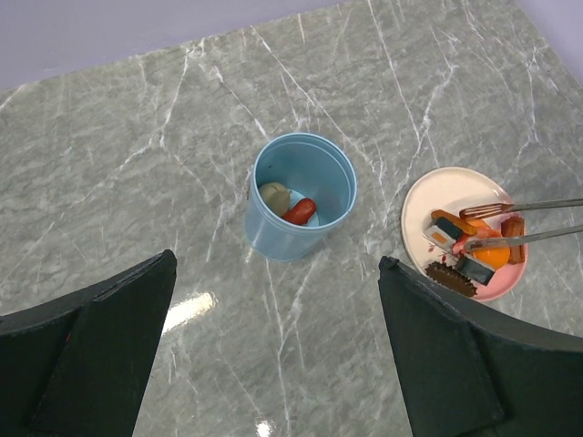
gripper to the food located at (298, 216): go left or go right? Format: JSON
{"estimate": "right"}

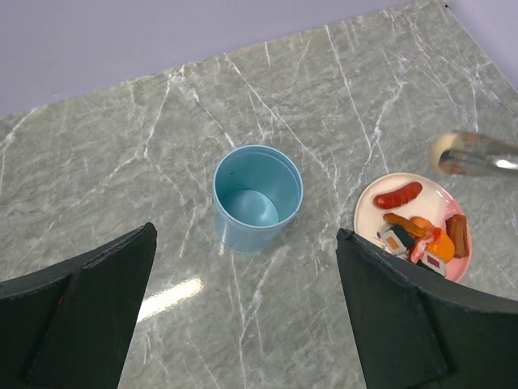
gripper to the food located at (389, 200): go left or go right? Format: JSON
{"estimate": "right"}

